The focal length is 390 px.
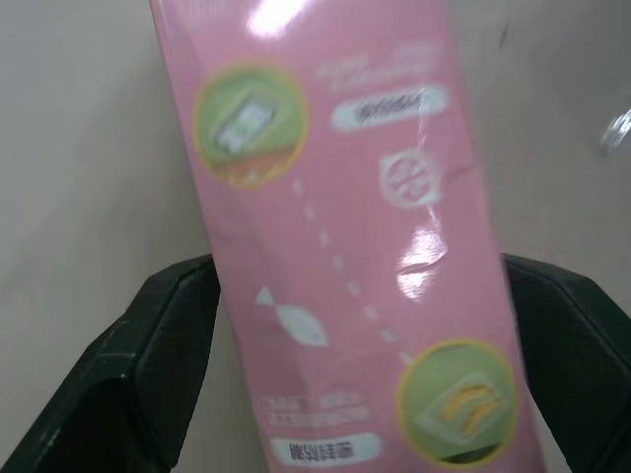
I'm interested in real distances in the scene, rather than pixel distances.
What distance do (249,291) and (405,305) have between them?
28mm

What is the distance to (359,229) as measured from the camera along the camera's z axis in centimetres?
7.1

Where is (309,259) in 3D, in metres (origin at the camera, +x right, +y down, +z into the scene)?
(-0.001, 0.004, 0.071)

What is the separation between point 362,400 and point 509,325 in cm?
2.9

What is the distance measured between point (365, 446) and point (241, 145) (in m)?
0.060

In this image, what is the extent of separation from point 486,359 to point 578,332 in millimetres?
17

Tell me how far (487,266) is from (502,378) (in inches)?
0.77

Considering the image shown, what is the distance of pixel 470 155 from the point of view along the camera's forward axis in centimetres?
7.2

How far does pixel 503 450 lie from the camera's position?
0.231 ft

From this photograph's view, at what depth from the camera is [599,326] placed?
0.063 metres

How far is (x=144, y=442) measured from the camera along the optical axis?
6.2cm

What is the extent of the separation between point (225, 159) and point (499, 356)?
6.0 cm

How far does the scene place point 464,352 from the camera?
0.067 m

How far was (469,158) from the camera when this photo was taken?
7.2cm

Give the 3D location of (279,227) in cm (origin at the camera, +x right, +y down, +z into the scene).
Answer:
(-0.7, -0.2, 7.1)

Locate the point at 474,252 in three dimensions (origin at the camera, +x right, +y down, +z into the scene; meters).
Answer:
(0.028, 0.003, 0.068)

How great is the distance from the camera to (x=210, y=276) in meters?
0.085

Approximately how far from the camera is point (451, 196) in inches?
2.73
